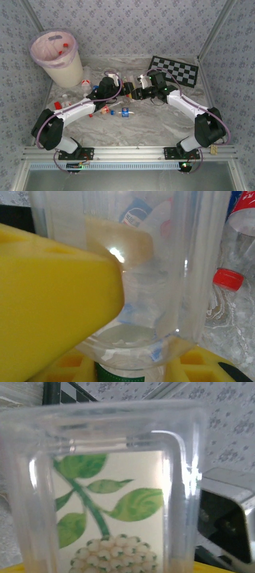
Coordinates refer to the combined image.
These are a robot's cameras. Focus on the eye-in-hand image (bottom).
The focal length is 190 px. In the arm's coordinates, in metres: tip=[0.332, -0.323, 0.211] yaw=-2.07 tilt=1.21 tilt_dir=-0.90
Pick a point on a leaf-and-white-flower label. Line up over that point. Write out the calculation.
Leaf-and-white-flower label: pixel (109, 526)
Spot straight below the gripper: (107, 569)
Offset right in the image ≈ -0.028 m
Offset up in the image ≈ 0.004 m
Image right, in the arm's axes = (cos(yaw), sin(yaw)) = (cos(-2.07), sin(-2.07)) = (-0.479, -0.878)
Image up, in the arm's axes = (-sin(yaw), cos(yaw)) = (0.878, -0.479)
Move = offset right × image right + offset up × image up = -0.028 × (-0.479, -0.878) + 0.004 × (0.878, -0.479) = (0.017, 0.023) m
New position = tip + move = (0.332, -0.323) + (0.017, 0.023) = (0.349, -0.300) m
Length of the move = √(0.017² + 0.023²) = 0.029 m
Lined up already (within 0.02 m)? 0.029 ≥ 0.02, so no
